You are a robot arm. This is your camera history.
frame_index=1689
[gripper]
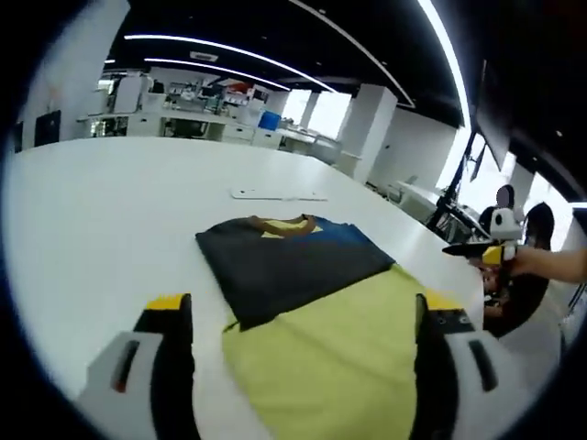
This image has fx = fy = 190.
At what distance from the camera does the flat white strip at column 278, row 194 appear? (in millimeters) 495 millimeters.
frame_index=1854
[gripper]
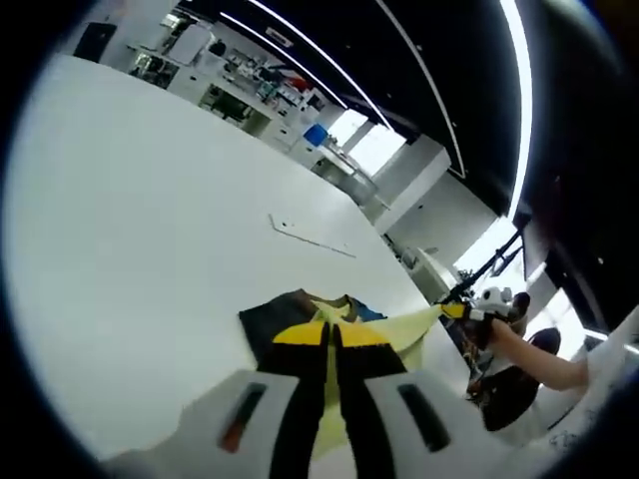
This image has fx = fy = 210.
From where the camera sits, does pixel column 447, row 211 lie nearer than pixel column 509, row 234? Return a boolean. False
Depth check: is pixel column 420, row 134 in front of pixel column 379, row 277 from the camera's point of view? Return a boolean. False
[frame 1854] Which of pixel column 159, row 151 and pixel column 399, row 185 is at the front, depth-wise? Pixel column 159, row 151.
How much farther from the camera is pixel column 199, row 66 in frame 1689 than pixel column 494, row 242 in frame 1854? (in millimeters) 574 millimeters.
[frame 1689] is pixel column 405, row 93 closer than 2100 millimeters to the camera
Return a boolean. False
